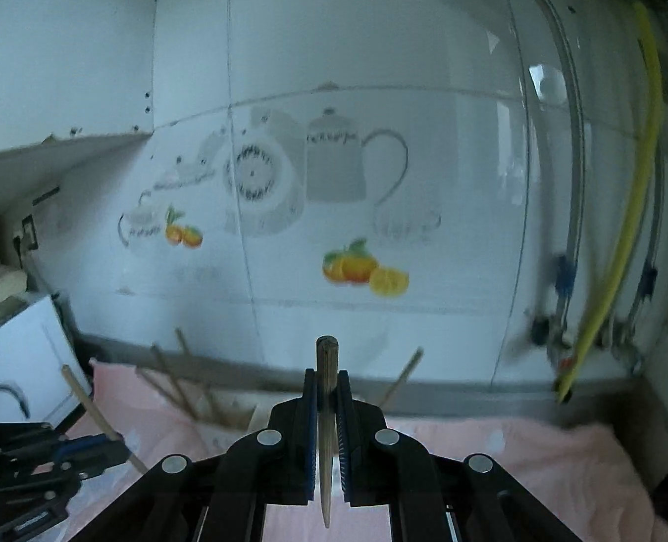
Input: How far off is point 355,183 from whoever took this picture, in mm? Return JSON.
Output: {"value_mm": 316}
Input: Guess how far point 542,408 is from the lens. Give it in mm. Return JSON.
Output: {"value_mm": 329}
Input: Looking at this photo, is point 505,206 farther from the camera than point 541,380? Return JSON.
Output: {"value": false}
